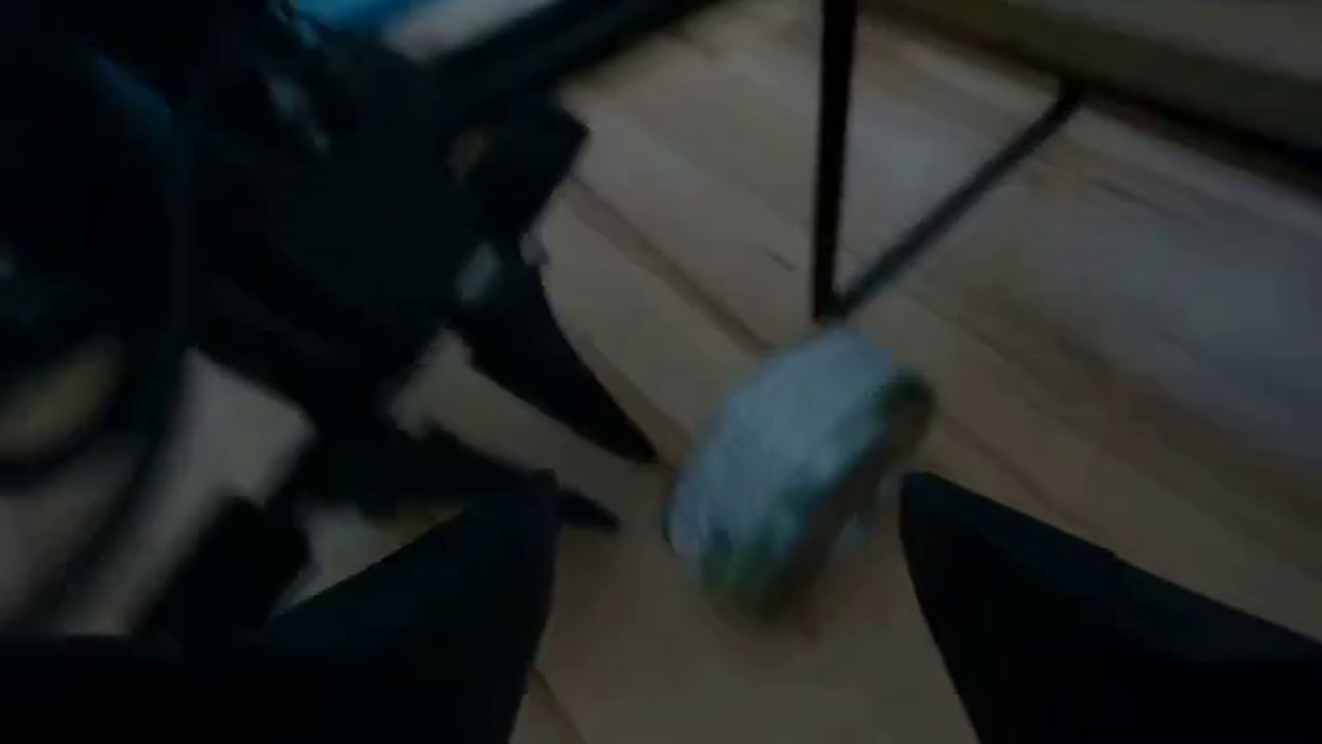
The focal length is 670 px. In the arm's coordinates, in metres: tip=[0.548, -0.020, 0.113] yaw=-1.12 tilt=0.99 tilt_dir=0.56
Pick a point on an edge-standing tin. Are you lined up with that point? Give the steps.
Edge-standing tin: at (796, 466)
Going straight down, the gripper lands at: (760, 663)
Error right in the image ≈ 0.015 m
Error up in the image ≈ 0.035 m
Image right, in the arm's axes = (cos(yaw), sin(yaw)) = (cos(-1.12), sin(-1.12)) = (0.436, -0.900)
Image up, in the arm's axes = (-sin(yaw), cos(yaw)) = (0.900, 0.436)
Move = error right × image right + error up × image up = 0.015 × (0.436, -0.900) + 0.035 × (0.900, 0.436) = (0.038, 0.002) m
Goal = tip + move = (0.548, -0.020) + (0.038, 0.002) = (0.586, -0.018) m
Length of the move = √(0.038² + 0.002²) = 0.038 m
Lined up (within 0.02 m)? 0.038 ≥ 0.02, so no
